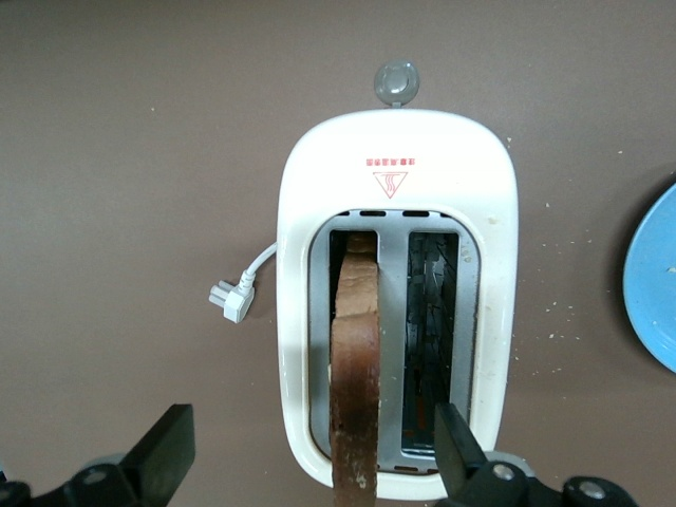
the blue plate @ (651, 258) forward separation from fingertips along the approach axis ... 17.3 centimeters
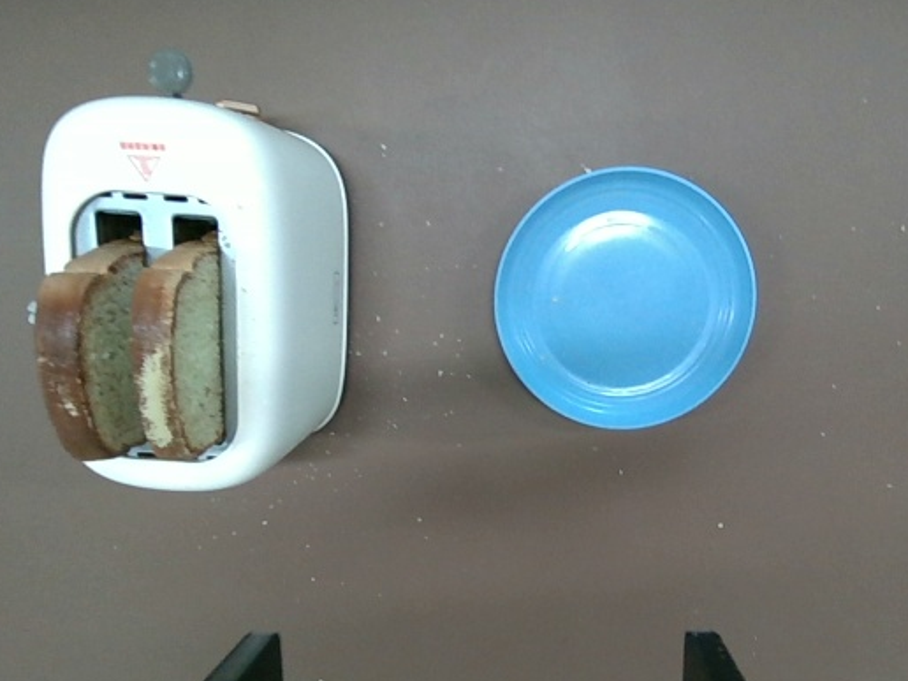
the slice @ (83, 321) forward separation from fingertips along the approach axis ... 16.1 centimeters
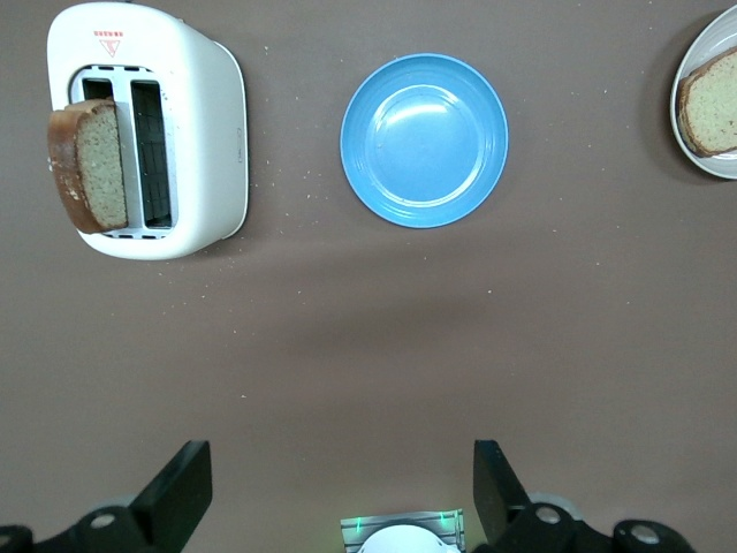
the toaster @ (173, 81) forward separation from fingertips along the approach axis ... 23.6 centimeters
